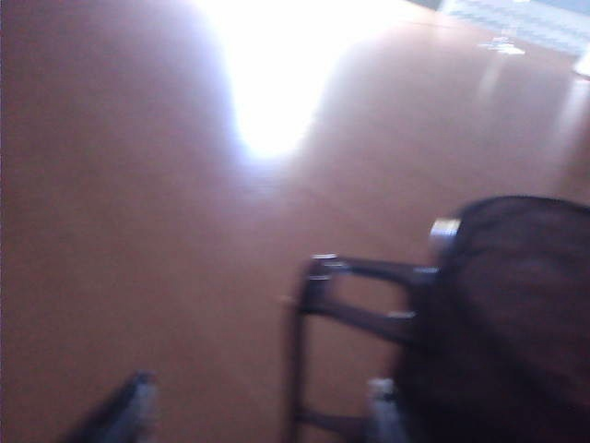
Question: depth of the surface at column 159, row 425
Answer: ~148 mm

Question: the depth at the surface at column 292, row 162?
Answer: ~324 mm

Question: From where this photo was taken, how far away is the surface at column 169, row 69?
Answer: ~452 mm

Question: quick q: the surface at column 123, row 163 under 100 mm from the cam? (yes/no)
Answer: no

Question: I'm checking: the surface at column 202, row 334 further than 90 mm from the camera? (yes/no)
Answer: yes

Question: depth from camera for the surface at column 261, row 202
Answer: ~273 mm

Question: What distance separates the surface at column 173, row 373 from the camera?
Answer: ~165 mm

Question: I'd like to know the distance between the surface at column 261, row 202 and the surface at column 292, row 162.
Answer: ~64 mm

